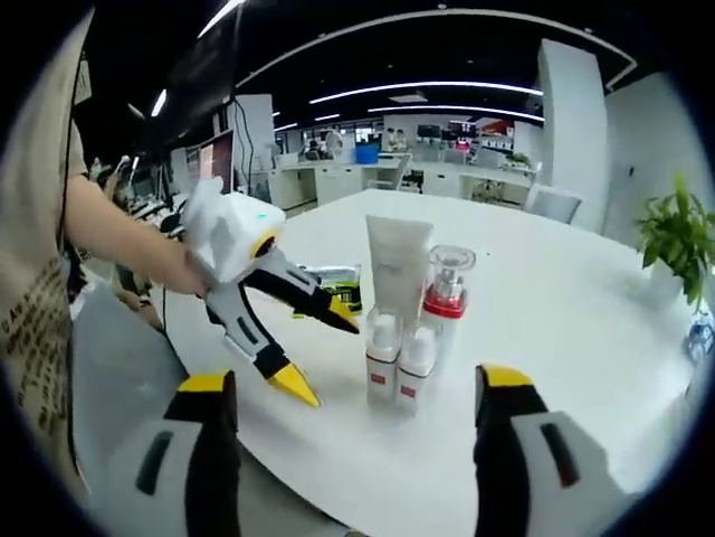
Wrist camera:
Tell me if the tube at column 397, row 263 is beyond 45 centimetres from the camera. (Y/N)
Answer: N
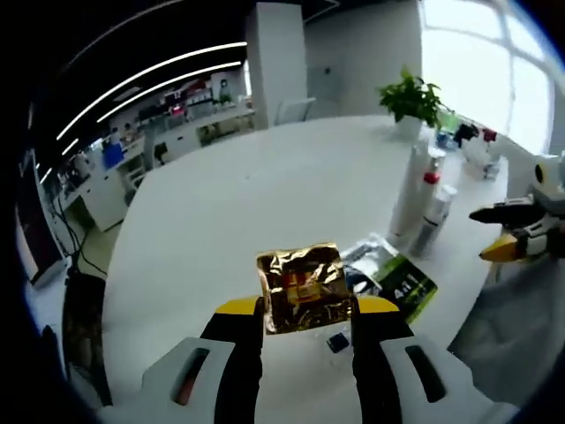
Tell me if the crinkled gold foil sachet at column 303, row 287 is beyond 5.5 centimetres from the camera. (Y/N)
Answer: Y
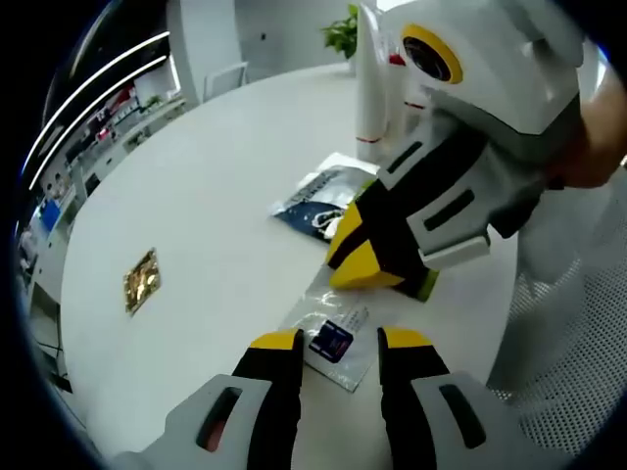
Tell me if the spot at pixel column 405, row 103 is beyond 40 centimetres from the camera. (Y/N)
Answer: N
